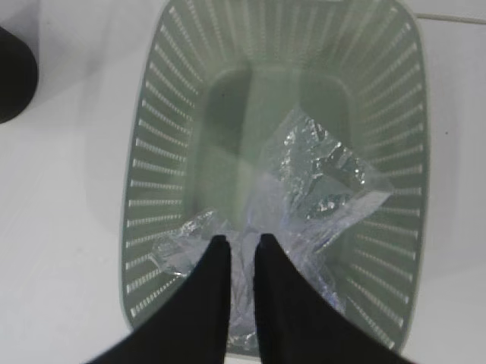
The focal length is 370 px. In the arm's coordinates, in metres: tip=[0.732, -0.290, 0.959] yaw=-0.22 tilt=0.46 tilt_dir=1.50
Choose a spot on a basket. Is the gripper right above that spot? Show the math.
Basket: at (152, 152)
Where the gripper would land: (252, 208)
Offset right in the picture ≈ -0.062 m
Offset up in the picture ≈ 0.040 m
Picture right, in the arm's axes = (cos(yaw), sin(yaw)) = (cos(-0.22), sin(-0.22)) = (0.976, -0.218)
Picture up, in the arm's axes = (-sin(yaw), cos(yaw)) = (0.218, 0.976)
Move = offset right × picture right + offset up × picture up = -0.062 × (0.976, -0.218) + 0.040 × (0.218, 0.976) = (-0.052, 0.053) m
Target = tip + move = (0.732, -0.290) + (-0.052, 0.053) = (0.680, -0.237) m
Length of the move = √((-0.052)² + 0.053²) = 0.074 m
Lined up (within 0.02 m)? 0.074 ≥ 0.02, so no
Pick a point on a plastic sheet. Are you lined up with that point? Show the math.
Plastic sheet: at (326, 182)
Where the gripper would land: (252, 208)
Offset right in the picture ≈ 0.055 m
Offset up in the picture ≈ 0.019 m
Picture right, in the arm's axes = (cos(yaw), sin(yaw)) = (cos(-0.22), sin(-0.22)) = (0.976, -0.218)
Picture up, in the arm's axes = (-sin(yaw), cos(yaw)) = (0.218, 0.976)
Move = offset right × picture right + offset up × picture up = 0.055 × (0.976, -0.218) + 0.019 × (0.218, 0.976) = (0.058, 0.007) m
Target = tip + move = (0.732, -0.290) + (0.058, 0.007) = (0.790, -0.283) m
Length of the move = √(0.058² + 0.007²) = 0.058 m
Lined up (within 0.02 m)? 0.058 ≥ 0.02, so no
